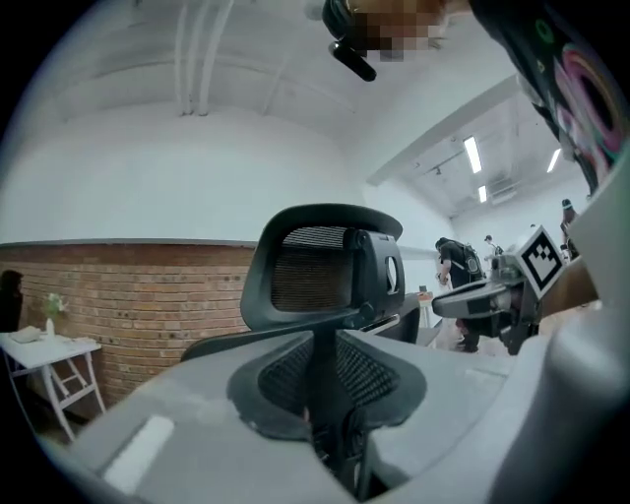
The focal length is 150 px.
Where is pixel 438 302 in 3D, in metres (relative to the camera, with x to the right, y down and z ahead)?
(0.181, 0.074, 0.178)

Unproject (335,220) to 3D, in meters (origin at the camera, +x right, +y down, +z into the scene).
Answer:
(0.026, -0.046, 0.200)

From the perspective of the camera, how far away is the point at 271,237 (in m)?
0.214

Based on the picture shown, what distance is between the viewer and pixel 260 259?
21.4 centimetres

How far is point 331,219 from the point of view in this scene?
0.199 metres

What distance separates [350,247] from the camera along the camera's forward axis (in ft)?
0.668

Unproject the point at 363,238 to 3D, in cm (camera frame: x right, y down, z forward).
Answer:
(6.3, -1.9, 19.2)

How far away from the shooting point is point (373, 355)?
6.6 centimetres

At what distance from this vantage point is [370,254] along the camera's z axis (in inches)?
7.23

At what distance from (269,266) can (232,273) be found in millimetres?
854

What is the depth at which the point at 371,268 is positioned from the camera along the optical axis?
0.182m

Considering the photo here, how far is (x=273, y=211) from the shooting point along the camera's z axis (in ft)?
3.607

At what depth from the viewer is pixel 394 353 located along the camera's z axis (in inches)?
2.45
